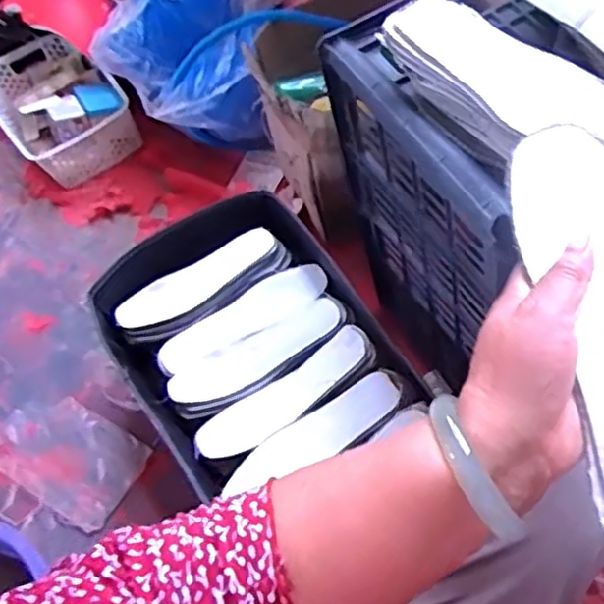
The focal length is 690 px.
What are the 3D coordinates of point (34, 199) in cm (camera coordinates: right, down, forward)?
(-45.1, -17.7, 132.1)

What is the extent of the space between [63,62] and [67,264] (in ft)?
1.43

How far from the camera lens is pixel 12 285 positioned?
1.24 meters

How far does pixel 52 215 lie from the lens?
4.297 ft

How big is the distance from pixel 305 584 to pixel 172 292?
68.9 cm

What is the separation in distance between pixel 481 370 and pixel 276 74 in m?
0.80

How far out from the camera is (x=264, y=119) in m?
1.12

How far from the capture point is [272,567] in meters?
0.32

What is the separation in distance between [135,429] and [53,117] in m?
0.59

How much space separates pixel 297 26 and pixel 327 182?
0.22 m

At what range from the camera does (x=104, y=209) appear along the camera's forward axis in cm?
126.4

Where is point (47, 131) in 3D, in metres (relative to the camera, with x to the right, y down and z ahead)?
(-0.432, -0.299, 1.327)

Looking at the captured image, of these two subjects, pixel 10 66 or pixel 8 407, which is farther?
pixel 10 66

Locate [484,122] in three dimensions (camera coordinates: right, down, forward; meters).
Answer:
(0.143, -0.138, 0.518)

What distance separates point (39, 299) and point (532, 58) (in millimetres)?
899

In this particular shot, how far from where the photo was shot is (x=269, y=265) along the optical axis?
957mm

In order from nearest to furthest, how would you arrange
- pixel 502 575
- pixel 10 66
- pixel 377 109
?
pixel 502 575, pixel 377 109, pixel 10 66

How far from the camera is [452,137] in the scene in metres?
0.54

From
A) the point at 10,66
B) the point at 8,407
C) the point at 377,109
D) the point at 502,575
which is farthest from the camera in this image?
the point at 10,66

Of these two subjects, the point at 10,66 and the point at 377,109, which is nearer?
the point at 377,109

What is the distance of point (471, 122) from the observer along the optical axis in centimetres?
52.9

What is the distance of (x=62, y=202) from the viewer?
131.2 centimetres
